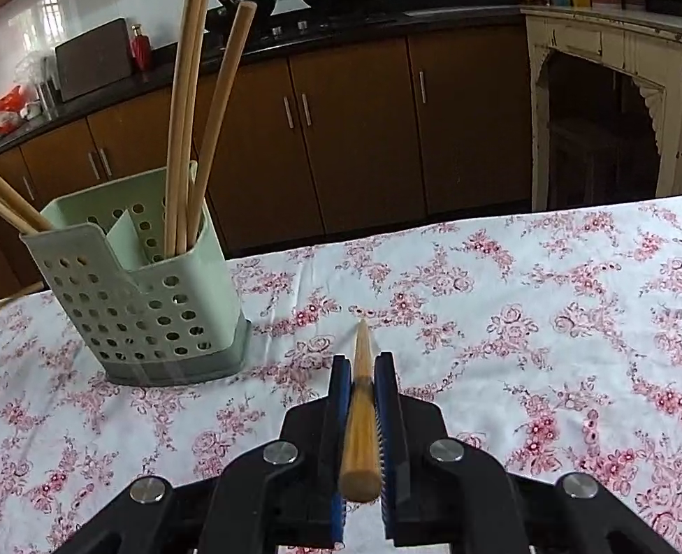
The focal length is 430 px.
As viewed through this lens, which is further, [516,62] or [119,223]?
[516,62]

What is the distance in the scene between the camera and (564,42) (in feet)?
2.824

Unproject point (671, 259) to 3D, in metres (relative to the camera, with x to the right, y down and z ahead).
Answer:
(0.295, -0.013, 0.304)

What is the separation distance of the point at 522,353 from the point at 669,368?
107mm

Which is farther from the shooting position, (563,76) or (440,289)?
(563,76)

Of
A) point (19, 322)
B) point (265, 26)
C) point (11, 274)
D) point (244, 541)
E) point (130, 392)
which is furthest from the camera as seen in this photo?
point (11, 274)

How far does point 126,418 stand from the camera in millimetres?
271

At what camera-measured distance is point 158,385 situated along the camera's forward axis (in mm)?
296

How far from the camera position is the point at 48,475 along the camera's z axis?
0.233m

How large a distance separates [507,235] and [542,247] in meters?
0.036

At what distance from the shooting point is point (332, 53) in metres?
1.174

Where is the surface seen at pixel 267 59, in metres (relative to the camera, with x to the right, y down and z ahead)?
(-0.229, -0.655, 1.180)

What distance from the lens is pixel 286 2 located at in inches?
59.68

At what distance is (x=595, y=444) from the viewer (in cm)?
19.6

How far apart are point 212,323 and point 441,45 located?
121.4 cm

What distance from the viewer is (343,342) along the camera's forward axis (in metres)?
0.305
